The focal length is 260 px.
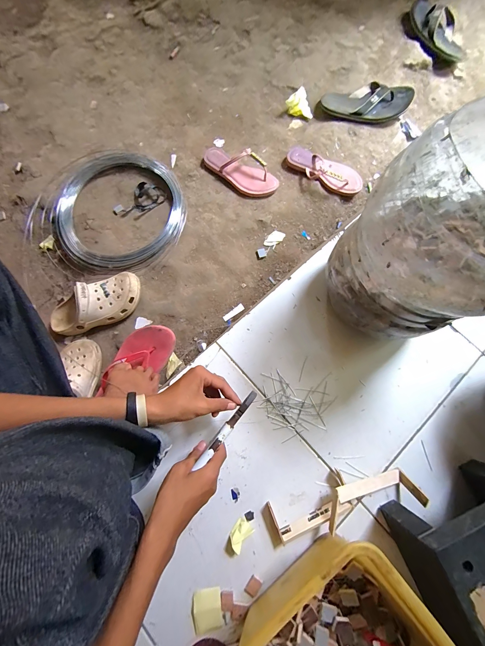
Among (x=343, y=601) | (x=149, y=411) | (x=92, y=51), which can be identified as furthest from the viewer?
(x=92, y=51)

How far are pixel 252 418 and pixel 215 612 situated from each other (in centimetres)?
30.6

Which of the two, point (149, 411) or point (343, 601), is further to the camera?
point (343, 601)

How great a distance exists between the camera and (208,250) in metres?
0.69

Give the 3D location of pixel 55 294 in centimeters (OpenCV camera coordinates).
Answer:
(-51.3, -7.8, 70.6)

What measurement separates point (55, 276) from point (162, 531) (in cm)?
71.1

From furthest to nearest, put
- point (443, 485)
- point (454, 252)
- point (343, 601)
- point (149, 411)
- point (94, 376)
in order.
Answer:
point (94, 376), point (443, 485), point (343, 601), point (149, 411), point (454, 252)

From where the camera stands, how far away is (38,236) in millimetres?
716

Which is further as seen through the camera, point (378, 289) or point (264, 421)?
point (264, 421)

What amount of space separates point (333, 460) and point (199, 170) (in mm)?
794

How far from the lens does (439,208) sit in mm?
255

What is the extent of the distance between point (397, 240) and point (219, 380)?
0.32m

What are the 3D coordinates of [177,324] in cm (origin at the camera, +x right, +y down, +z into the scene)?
(-16.1, 0.5, 64.0)

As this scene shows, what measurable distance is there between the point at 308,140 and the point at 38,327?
827 mm

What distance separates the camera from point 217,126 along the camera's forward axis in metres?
0.76

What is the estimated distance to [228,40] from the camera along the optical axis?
85.8 centimetres

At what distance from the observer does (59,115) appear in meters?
0.76

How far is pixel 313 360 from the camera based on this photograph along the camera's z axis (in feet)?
1.75

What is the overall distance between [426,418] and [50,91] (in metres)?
1.25

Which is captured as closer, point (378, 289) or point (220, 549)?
point (378, 289)

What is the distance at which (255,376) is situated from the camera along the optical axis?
0.52 m

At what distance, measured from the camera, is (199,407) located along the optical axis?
0.39m

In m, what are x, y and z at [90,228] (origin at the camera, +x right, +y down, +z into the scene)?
(-0.421, -0.263, 0.715)
